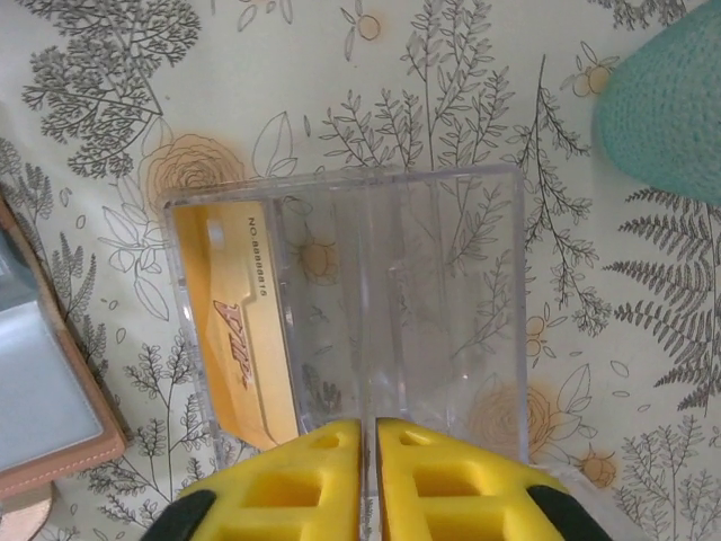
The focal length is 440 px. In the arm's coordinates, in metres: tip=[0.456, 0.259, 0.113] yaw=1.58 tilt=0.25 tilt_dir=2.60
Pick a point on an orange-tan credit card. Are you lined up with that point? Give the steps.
Orange-tan credit card: at (242, 349)
Spot straight below the gripper: (336, 306)
Gap right in the image ~ -0.035 m
Gap up in the image ~ -0.006 m
Image right, in the arm's axes = (cos(yaw), sin(yaw)) = (cos(1.58), sin(1.58)) = (-0.009, 1.000)
Image up, in the arm's axes = (-sin(yaw), cos(yaw)) = (-1.000, -0.009)
Move = gap right * image right + gap up * image up = -0.035 * (-0.009, 1.000) + (-0.006) * (-1.000, -0.009) = (0.006, -0.035) m
Target = tip + move = (0.456, 0.259) + (0.006, -0.035) = (0.462, 0.224) m
Length of the move = sqrt(0.006**2 + (-0.035)**2) = 0.036 m
Lined up (within 0.02 m)? 0.036 >= 0.02, so no
